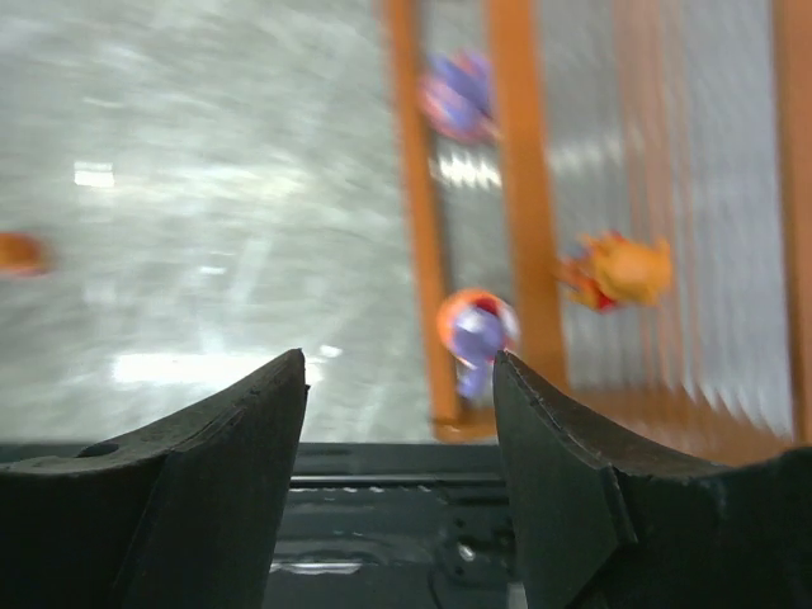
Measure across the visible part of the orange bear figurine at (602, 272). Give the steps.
Physical span ≈ 4.5 cm
Edges: (558, 279), (670, 263)
Span in the image = sqrt((670 - 558)^2 + (279 - 263)^2) = 113 px
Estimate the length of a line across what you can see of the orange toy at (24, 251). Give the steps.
Physical span ≈ 2.9 cm
Edges: (24, 234), (24, 274)
Span in the image = 274 - 234 = 40 px
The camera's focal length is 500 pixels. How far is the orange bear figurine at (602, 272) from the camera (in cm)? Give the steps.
Distance from the camera = focal length * physical span / span in the image = 500 * 4.5 / 113 = 19.9 cm
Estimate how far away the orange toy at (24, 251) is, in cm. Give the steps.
Distance from the camera = focal length * physical span / span in the image = 500 * 2.9 / 40 = 36.2 cm
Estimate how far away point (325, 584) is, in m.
0.400
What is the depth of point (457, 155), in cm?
36.5
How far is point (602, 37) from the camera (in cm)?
36.0
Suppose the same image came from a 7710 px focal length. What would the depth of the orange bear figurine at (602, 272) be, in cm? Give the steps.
Distance from the camera = focal length * physical span / span in the image = 7710 * 4.5 / 113 = 307.0 cm
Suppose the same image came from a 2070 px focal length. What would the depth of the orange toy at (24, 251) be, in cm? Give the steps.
Distance from the camera = focal length * physical span / span in the image = 2070 * 2.9 / 40 = 150.1 cm
